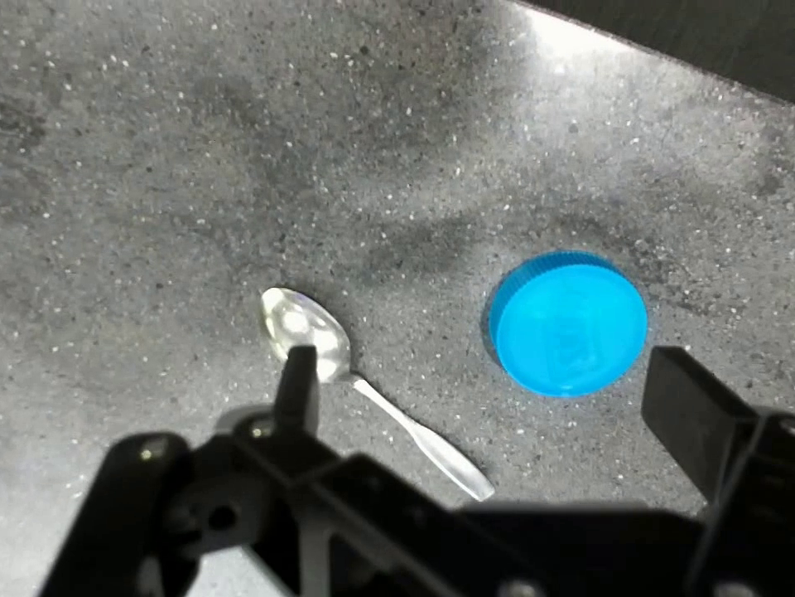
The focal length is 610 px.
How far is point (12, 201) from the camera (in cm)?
28.4
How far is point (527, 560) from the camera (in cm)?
7.6
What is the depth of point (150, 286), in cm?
30.2
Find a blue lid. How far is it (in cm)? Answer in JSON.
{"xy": [569, 317], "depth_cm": 28.8}
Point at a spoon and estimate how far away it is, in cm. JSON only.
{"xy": [300, 324], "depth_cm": 30.5}
